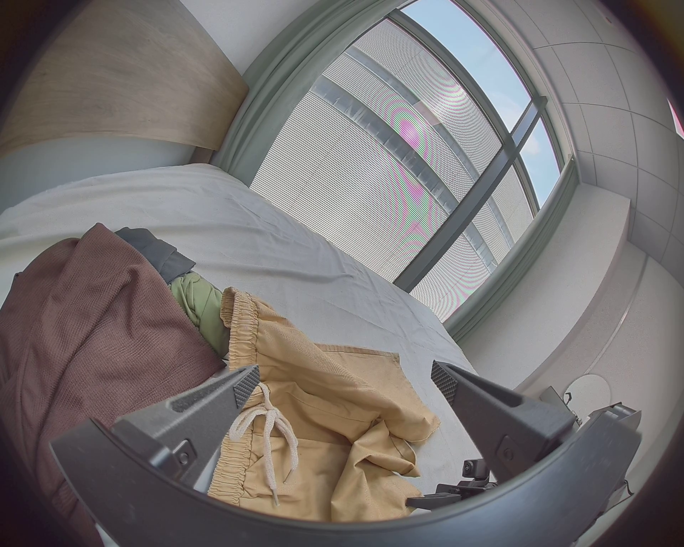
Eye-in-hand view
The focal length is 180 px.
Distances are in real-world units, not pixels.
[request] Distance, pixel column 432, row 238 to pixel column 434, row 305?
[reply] 0.63 m
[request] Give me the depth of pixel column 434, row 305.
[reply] 1.60 m
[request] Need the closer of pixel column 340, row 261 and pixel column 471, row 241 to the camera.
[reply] Pixel column 340, row 261
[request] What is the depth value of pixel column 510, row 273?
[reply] 1.46 m
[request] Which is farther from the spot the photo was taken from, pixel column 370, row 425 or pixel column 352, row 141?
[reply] Pixel column 352, row 141
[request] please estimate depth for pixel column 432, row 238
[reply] 1.41 m
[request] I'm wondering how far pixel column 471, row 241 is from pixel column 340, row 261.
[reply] 1.20 m
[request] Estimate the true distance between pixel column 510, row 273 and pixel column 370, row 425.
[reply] 2.07 m
